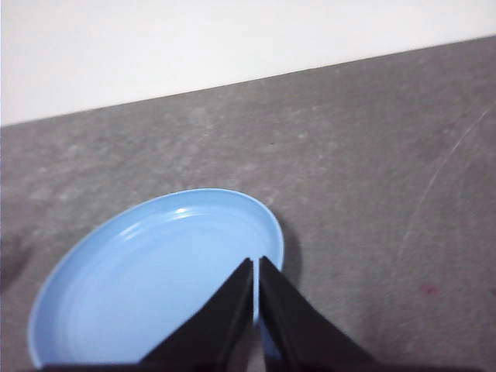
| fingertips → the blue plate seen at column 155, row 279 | 19.8 centimeters |
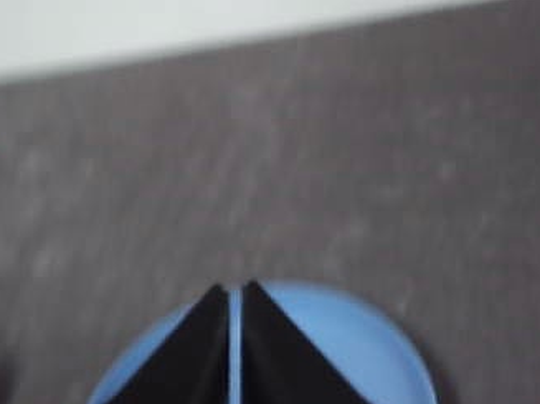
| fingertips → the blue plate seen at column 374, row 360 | 32.9 centimeters |
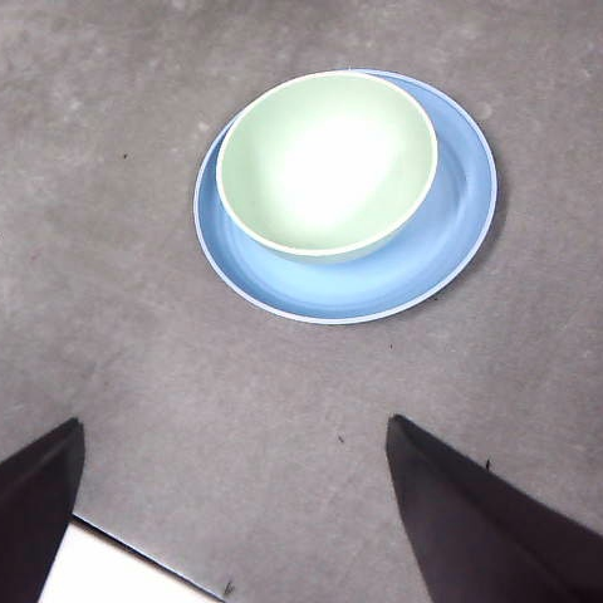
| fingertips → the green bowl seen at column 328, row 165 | 33.1 centimeters |
